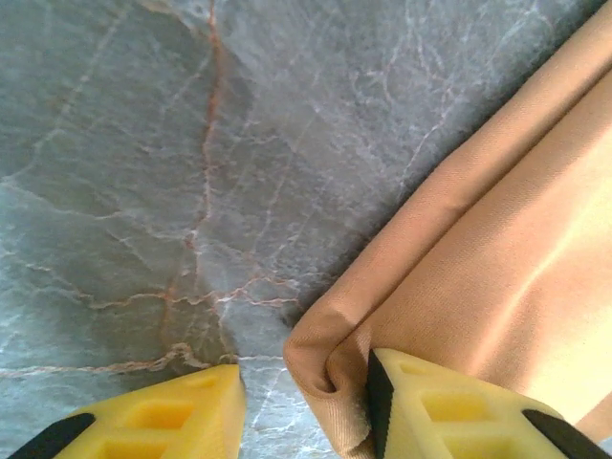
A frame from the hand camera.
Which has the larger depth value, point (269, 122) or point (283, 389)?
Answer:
point (283, 389)
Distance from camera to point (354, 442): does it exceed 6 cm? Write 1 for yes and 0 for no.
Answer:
1
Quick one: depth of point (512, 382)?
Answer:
That's 13.0 cm.
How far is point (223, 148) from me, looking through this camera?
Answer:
The camera is 6.2 cm from point (223, 148).
